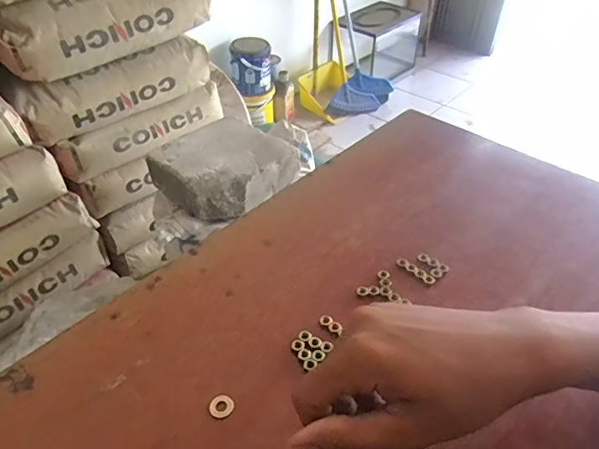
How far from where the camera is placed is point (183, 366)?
14.61 inches

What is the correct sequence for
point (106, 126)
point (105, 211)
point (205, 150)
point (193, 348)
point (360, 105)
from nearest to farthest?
point (193, 348) < point (205, 150) < point (106, 126) < point (105, 211) < point (360, 105)

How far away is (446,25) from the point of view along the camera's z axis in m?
2.506

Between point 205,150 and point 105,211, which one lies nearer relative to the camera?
point 205,150

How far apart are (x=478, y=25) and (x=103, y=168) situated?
2.195 meters

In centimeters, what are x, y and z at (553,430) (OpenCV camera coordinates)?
(17.6, 14.3, 32.7)

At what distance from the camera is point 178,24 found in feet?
3.132

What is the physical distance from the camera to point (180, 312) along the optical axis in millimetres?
410

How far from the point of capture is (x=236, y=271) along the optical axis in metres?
0.447

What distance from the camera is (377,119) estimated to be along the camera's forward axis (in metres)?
2.056

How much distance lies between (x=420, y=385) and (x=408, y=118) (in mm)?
490

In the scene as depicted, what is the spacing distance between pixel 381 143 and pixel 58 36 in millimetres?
612

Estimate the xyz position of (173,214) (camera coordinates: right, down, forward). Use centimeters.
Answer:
(-21.8, -1.7, 81.9)

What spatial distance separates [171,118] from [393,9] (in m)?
1.687

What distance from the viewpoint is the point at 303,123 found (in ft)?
6.584

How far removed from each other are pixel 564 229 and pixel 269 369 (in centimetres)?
33.6

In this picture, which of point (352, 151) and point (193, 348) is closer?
point (193, 348)

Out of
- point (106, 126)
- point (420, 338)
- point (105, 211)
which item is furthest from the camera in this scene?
point (105, 211)

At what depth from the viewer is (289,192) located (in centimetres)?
54.2

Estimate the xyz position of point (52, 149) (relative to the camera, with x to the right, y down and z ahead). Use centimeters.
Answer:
(-48.3, -14.6, 92.2)

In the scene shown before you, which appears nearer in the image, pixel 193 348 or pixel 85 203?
pixel 193 348

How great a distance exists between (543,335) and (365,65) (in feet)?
6.999

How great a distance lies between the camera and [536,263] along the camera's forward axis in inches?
17.93
